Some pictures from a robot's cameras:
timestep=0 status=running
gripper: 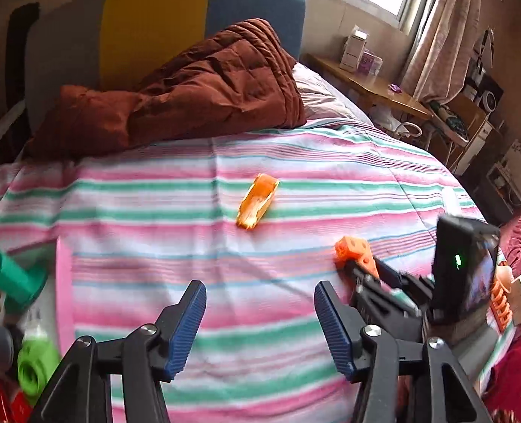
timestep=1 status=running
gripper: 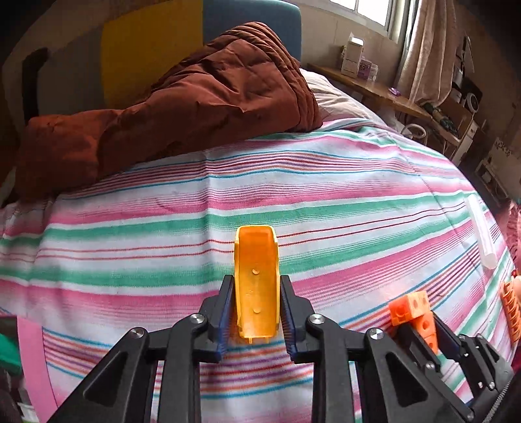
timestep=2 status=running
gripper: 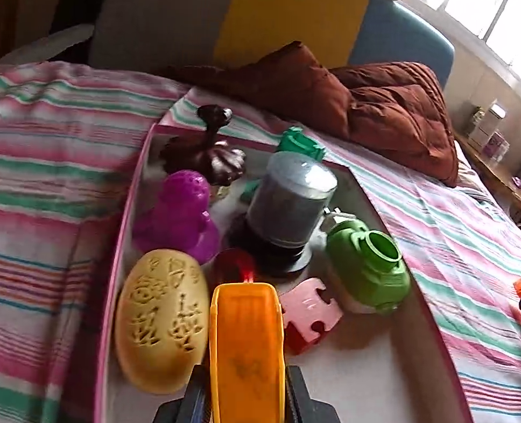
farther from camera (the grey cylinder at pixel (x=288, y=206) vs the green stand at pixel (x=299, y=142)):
green stand
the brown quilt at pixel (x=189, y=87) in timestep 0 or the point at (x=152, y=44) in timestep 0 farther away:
point at (x=152, y=44) in timestep 0
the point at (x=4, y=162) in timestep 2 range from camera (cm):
21.9
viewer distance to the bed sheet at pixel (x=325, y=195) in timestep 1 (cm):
19.2
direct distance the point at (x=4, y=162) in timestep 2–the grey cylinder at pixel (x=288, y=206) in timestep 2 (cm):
23.7
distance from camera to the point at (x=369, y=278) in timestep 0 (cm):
19.1
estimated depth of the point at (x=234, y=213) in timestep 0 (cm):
25.7
